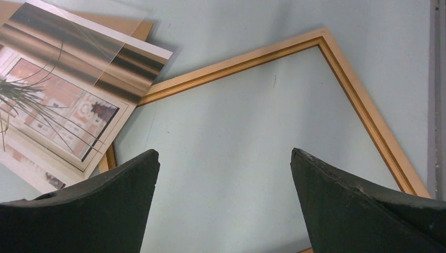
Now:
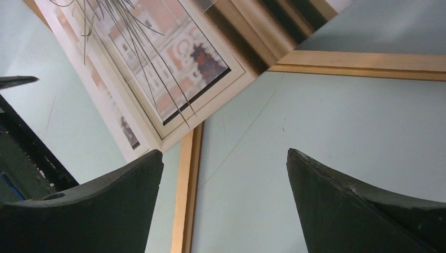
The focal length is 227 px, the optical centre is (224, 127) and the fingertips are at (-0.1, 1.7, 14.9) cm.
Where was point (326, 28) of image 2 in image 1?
[165, 69]
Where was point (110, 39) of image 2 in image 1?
[26, 125]
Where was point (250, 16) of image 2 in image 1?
[122, 77]
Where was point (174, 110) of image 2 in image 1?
[88, 148]
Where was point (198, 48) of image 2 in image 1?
[95, 105]
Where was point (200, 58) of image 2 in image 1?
[98, 110]
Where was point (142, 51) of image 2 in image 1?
[54, 122]
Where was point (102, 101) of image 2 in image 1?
[25, 169]
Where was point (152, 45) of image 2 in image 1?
[61, 116]
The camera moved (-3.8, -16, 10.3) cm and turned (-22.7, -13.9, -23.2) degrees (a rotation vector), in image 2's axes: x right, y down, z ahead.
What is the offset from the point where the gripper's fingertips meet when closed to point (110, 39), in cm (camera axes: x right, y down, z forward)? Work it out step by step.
Same point in image 1: (26, 125)
Lens distortion: small
With the camera's turn undone = (26, 125) rotated by (22.7, 13.9, 23.2) degrees = (120, -29)
Disparity in y = -29 − 39 = -68 px
Pixels from centre = -29 − 127 = -156 px
Depth = (focal length × move down − pixels from centre × move ahead) ÷ disparity = (227 × (-16) − (-156) × 10.3) ÷ (-68) = (-3632 − (-1606.8)) ÷ (-68) = -2025.2 ÷ (-68) = 29.8 cm
Right of the camera ≈ -15.2 cm
Down from the camera ≈ -11.6 cm
Offset = (right, down, depth) − fingertips = (-15.2, -11.6, 29.8) − (-0.1, 1.7, 14.9) = (-15.1, -13.3, 14.9) cm
Between the fingers? no
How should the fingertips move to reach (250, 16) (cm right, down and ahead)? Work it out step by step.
Same point in image 1: (122, 77)
Lens distortion: small
With the camera's turn undone = (122, 77) rotated by (22.7, 13.9, 23.2) degrees = (218, -56)
Disparity in y = -56 − 16 = -72 px
Pixels from centre = -56 − 127 = -183 px
Depth = (focal length × move down − pixels from centre × move ahead) ÷ disparity = (227 × (-16) − (-183) × 10.3) ÷ (-72) = (-3632 − (-1884.9)) ÷ (-72) = -1747.1 ÷ (-72) = 24.3 cm
Right of the camera = (x − centre x) × depth ÷ focal length = (250 − 224) × 24.3 ÷ 227 = 2.8 cm
Down from the camera = (y − centre y) × depth ÷ focal length = (16 − 127) × 24.3 ÷ 227 = -11.9 cm
Offset = (right, down, depth) − fingertips = (2.8, -11.9, 24.3) − (-0.1, 1.7, 14.9) = (2.9, -13.6, 9.4) cm
Between the fingers? no
